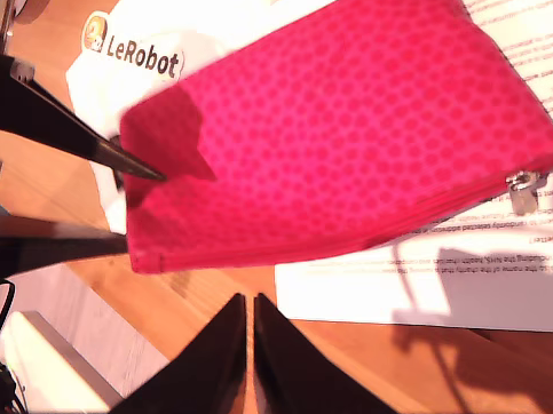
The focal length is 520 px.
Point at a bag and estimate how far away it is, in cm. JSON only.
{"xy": [377, 117], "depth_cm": 24.8}
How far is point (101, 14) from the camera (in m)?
0.524
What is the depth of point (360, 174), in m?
0.252
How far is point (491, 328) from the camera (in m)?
0.246
